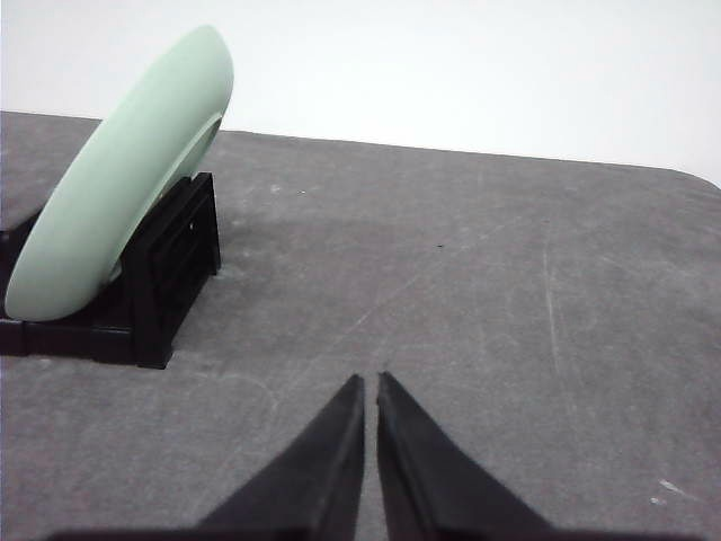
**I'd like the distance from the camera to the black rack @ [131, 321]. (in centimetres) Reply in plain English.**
The black rack @ [131, 321] is at a depth of 28.9 cm.

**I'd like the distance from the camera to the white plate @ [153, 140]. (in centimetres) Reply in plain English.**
The white plate @ [153, 140] is at a depth of 22.7 cm.

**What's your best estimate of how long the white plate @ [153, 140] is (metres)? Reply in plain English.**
A ruler laid along the white plate @ [153, 140] would read about 0.175 m.

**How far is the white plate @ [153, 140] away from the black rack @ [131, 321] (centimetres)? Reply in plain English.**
Taking depth into account, the white plate @ [153, 140] and the black rack @ [131, 321] are 11.4 cm apart.

